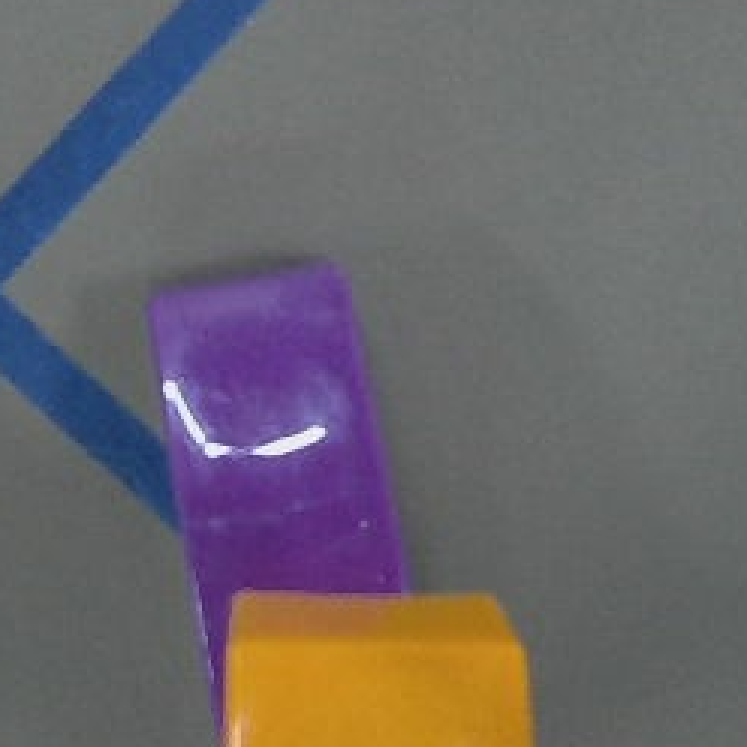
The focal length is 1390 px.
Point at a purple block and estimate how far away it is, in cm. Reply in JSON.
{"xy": [278, 477], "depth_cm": 20.4}
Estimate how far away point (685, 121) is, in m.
0.230
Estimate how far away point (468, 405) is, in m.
0.232
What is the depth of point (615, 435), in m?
0.233
